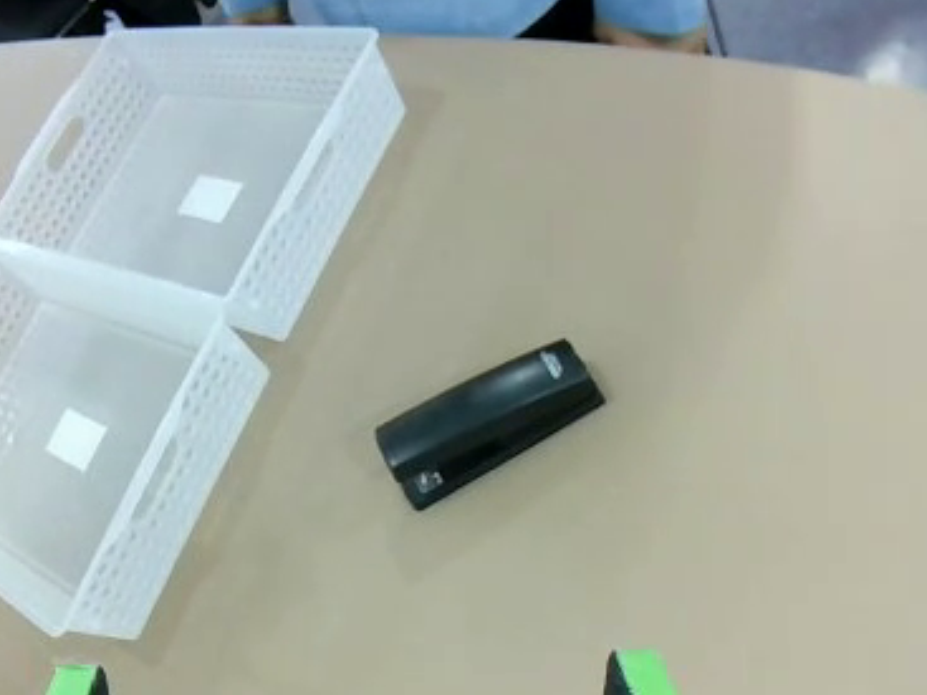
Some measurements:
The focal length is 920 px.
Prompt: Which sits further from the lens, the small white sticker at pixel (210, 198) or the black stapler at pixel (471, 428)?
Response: The small white sticker

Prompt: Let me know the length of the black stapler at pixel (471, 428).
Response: 11.2 centimeters

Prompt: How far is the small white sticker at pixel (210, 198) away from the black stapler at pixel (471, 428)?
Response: 32.8 centimeters

